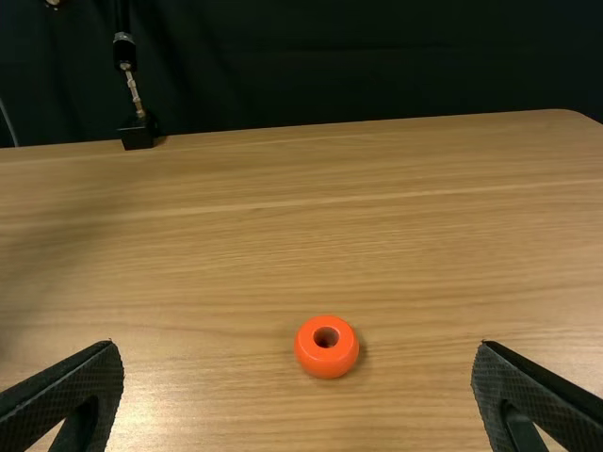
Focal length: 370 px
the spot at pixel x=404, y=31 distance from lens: 61.6 cm
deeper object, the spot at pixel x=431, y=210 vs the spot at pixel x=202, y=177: the spot at pixel x=202, y=177
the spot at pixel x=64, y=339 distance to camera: 28.1 cm
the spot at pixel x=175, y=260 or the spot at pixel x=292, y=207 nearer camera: the spot at pixel x=175, y=260
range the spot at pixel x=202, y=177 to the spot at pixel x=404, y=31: 43.0 cm
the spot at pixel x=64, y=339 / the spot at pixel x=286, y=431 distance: 18.9 cm
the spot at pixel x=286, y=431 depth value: 21.6 cm
